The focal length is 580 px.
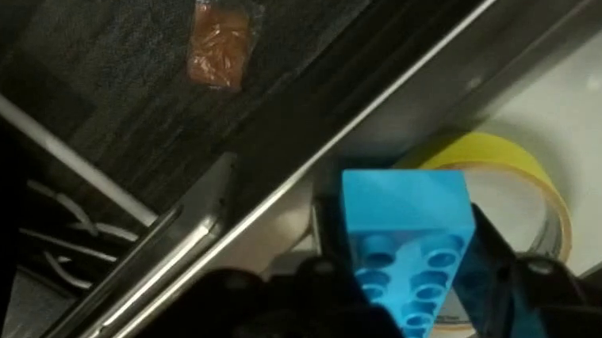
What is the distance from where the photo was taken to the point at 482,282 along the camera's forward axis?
0.15 m

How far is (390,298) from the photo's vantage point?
0.17 m

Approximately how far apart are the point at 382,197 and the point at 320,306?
5.6cm

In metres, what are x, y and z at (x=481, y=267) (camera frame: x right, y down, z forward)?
(0.047, 0.026, 0.151)

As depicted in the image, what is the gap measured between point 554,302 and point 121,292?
16.6 centimetres

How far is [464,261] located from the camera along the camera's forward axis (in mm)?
162

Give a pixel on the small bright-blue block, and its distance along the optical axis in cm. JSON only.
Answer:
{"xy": [408, 203], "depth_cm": 15.6}

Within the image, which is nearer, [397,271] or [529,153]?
[397,271]

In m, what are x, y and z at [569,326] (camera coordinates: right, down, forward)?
(0.046, 0.027, 0.097)

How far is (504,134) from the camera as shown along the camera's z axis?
0.26 m

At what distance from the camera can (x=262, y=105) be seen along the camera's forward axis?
42.14 inches

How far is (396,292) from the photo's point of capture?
167 millimetres

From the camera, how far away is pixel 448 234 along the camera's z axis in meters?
0.15

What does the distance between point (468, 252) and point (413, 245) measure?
17mm

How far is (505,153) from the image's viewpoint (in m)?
0.23
